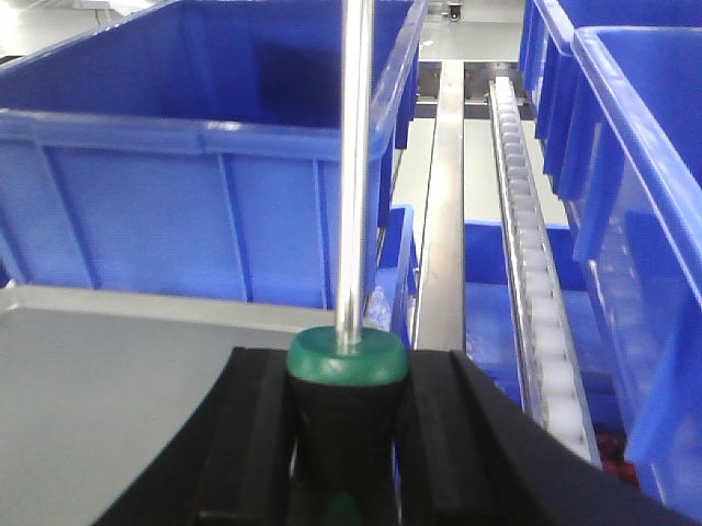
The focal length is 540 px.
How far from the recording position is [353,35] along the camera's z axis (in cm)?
11.1

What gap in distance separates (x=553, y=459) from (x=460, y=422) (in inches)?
0.81

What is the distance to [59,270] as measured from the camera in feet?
1.528

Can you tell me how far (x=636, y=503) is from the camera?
6.7 cm

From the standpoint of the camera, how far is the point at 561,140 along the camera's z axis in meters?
0.589

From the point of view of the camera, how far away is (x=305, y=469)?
4.21 inches

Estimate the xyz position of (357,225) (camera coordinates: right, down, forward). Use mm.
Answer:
(1, -4, 117)

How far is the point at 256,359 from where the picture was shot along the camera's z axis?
113 mm

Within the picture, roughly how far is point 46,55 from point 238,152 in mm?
290

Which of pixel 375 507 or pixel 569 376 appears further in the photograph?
pixel 569 376

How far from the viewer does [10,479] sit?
329mm

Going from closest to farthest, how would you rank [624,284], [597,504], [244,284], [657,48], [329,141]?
[597,504] < [329,141] < [624,284] < [244,284] < [657,48]

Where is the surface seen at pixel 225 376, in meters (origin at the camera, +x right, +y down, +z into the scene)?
(-0.024, 0.026, 0.105)

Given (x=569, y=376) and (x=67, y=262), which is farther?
(x=67, y=262)

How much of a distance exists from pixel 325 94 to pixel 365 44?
70.2 cm

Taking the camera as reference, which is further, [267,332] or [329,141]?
[267,332]

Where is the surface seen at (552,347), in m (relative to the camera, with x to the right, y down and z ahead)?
(0.157, 0.083, 0.426)

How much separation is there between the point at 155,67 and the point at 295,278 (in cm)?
42.2

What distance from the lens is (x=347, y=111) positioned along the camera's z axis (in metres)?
0.117

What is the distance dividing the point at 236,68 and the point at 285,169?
48.9cm

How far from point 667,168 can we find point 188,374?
33.4 cm

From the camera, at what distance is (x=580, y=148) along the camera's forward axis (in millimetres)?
513

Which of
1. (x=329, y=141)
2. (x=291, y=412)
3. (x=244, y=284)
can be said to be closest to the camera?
(x=291, y=412)
